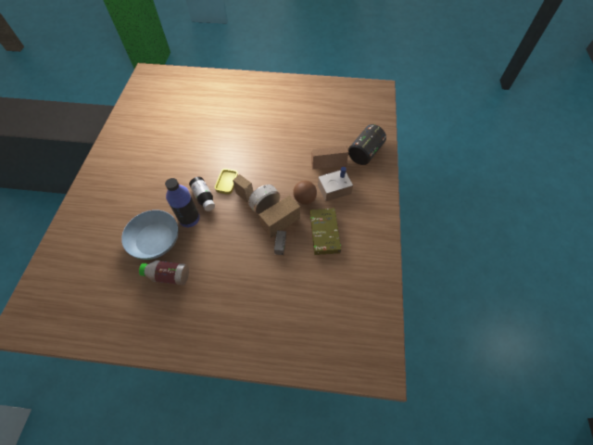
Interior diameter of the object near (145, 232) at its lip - 14.1 centimetres
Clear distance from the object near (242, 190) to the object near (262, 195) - 2.8 centimetres
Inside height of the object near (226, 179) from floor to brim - 1.1 centimetres
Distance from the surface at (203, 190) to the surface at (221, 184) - 7.5 centimetres
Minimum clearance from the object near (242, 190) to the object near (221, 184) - 1.3 centimetres
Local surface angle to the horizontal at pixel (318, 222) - 0°
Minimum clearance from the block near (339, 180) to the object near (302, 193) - 1.9 centimetres
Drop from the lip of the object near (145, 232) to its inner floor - 3.1 centimetres
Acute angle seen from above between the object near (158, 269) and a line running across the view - 7°
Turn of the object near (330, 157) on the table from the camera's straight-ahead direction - 83°
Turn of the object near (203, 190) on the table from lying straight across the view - 60°
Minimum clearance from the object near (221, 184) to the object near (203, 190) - 1.7 centimetres
